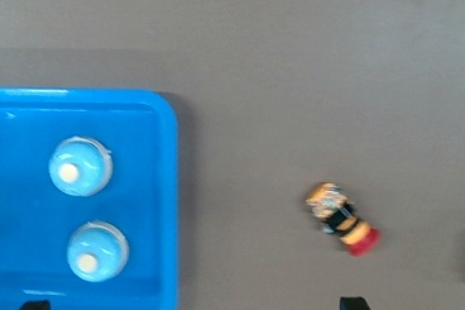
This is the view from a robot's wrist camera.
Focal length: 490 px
Query: Please indicate whether the bells is to the left or right of the robot's gripper in the image.
A) left B) right
Result: A)
Query: Picture-wise, is the bells up or down from the tray located at (22, 96)?
A) up B) down
Result: B)
Query: Which way do you shift the gripper sideways to narrow the gap between it and the tray located at (22, 96)?
A) right B) left
Result: B)
Query: Would the fingertips overshoot the tray located at (22, 96) if the gripper advanced 9.2 inches?
A) Yes B) No
Result: B)
